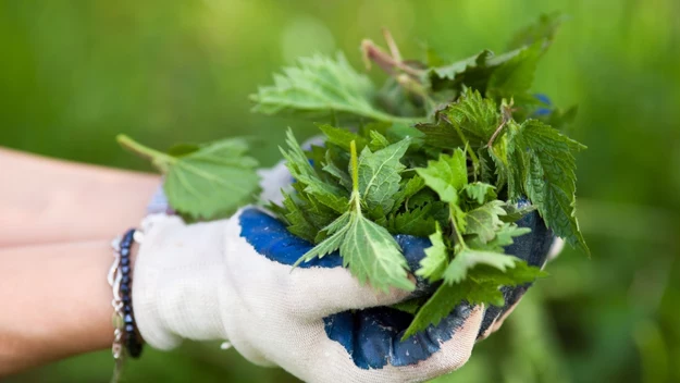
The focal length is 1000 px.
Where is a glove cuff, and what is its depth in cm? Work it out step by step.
Position in the image: (178, 282)
Edges: (175, 346), (182, 221)
Apparent size = sqrt((182 - 175)^2 + (346 - 221)^2) = 125 px
True size: about 8.0 cm
Depth = focal length * true size / apparent size = 1000 * 8.0 / 125 = 64.0 cm
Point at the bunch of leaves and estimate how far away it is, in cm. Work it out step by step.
Position in the image: (407, 169)
Edges: (126, 146), (573, 165)
Apparent size = sqrt((573 - 126)^2 + (165 - 146)^2) = 447 px
True size: about 25.5 cm
Depth = focal length * true size / apparent size = 1000 * 25.5 / 447 = 57.0 cm
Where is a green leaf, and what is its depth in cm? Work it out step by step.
Position in the image: (321, 91)
Edges: (250, 96), (409, 120)
Apparent size = sqrt((409 - 250)^2 + (120 - 96)^2) = 161 px
True size: about 11.1 cm
Depth = focal length * true size / apparent size = 1000 * 11.1 / 161 = 68.9 cm
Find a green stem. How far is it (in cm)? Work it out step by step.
Position in the image: (355, 177)
Edges: (353, 139), (358, 213)
Apparent size = sqrt((358 - 353)^2 + (213 - 139)^2) = 74 px
True size: about 4.1 cm
Depth = focal length * true size / apparent size = 1000 * 4.1 / 74 = 55.4 cm
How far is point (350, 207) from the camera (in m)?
0.553
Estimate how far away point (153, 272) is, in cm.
64.1
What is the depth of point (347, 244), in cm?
54.1
